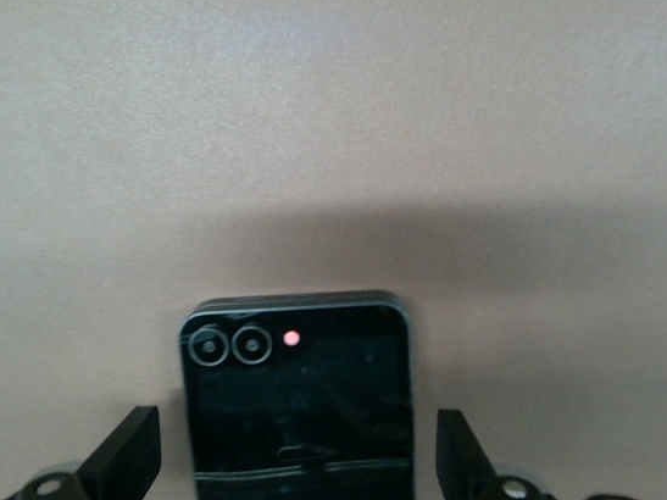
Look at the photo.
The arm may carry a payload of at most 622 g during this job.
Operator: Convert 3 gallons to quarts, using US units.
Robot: 3 US gallons is equal to 12 US quarts.
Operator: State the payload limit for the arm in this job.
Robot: 622 g
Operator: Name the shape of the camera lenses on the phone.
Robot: Round
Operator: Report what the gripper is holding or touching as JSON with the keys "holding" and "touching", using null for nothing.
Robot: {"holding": null, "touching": null}
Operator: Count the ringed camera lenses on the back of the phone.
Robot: Two lenses
Operator: If I'm looking through this camera, how far away is the small squarish black phone at pixel [296, 425]?
Robot: About 0.144 m.
